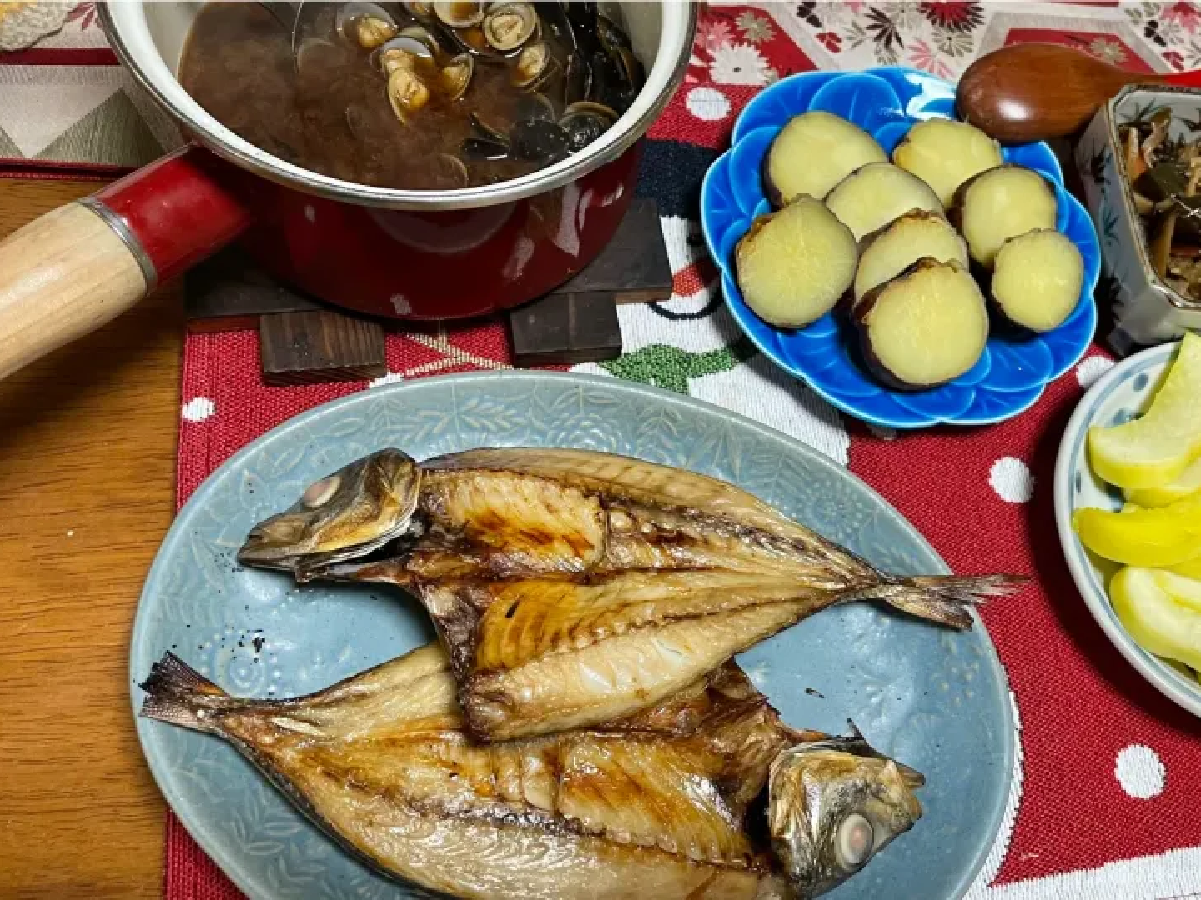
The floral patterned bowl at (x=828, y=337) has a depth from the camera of 52.8 cm.
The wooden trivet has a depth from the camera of 50.7 cm.
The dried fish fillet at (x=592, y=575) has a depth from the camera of 46.3 cm.
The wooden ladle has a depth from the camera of 58.7 cm.
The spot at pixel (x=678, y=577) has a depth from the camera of 46.7 cm.
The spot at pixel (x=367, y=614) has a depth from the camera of 47.4 cm.
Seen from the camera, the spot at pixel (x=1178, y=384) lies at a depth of 52.3 cm.
